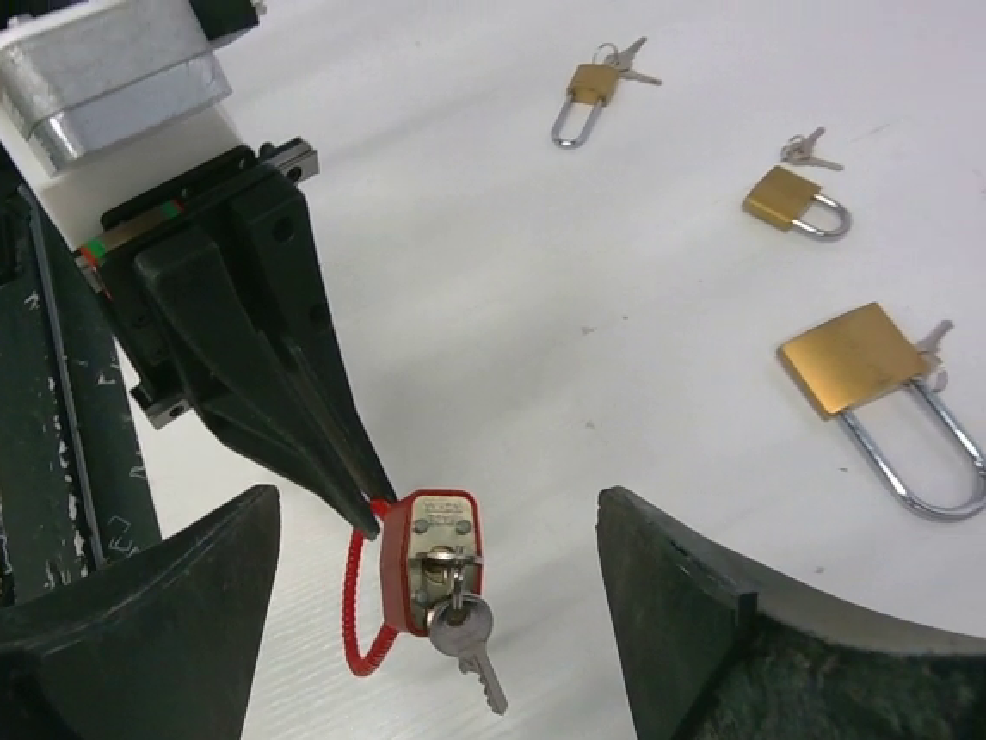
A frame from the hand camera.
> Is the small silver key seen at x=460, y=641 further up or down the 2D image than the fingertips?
down
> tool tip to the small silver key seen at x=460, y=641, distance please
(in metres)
0.034
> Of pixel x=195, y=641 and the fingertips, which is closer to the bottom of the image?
pixel x=195, y=641
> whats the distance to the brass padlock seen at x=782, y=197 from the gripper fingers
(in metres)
0.363
